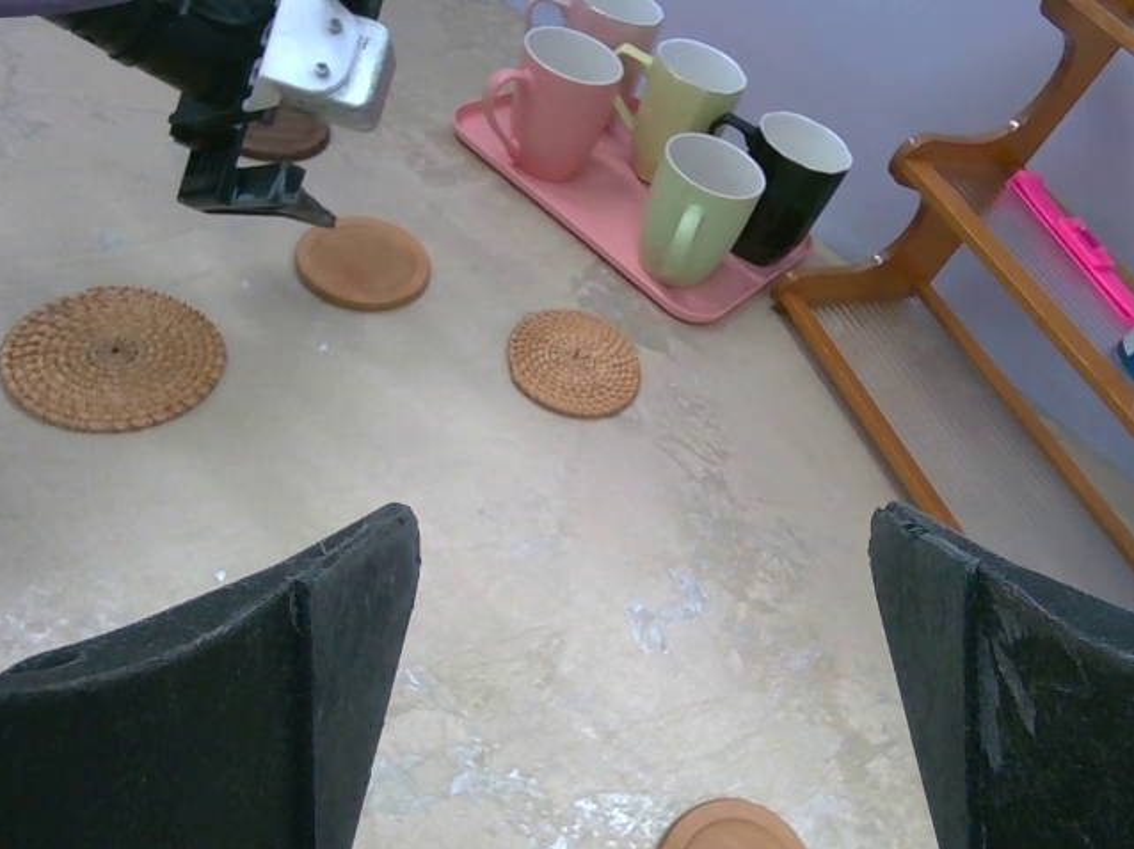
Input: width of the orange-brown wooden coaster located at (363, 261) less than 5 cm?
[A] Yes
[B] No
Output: B
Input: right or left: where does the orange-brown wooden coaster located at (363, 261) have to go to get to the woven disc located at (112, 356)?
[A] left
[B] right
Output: A
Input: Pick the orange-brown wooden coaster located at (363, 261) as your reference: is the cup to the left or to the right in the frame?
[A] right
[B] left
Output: A
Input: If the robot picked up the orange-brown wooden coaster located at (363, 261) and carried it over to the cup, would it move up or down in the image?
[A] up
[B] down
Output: A
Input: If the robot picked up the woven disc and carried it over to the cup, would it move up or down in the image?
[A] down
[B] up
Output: B
